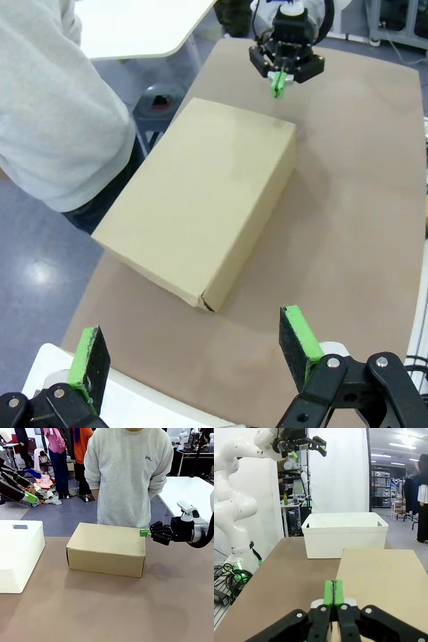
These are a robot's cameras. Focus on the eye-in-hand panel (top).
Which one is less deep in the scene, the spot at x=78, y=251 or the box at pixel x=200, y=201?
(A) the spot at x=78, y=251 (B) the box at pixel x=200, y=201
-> B
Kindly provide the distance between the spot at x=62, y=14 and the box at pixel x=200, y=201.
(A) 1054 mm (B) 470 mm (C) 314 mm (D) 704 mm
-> B
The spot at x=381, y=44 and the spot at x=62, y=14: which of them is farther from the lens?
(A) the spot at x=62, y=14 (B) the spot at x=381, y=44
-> B
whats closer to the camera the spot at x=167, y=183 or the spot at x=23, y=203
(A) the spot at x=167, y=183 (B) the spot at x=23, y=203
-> A
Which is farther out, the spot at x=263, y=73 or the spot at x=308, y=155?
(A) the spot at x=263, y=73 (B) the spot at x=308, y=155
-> B
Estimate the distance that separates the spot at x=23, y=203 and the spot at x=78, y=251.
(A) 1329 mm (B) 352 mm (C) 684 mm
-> C
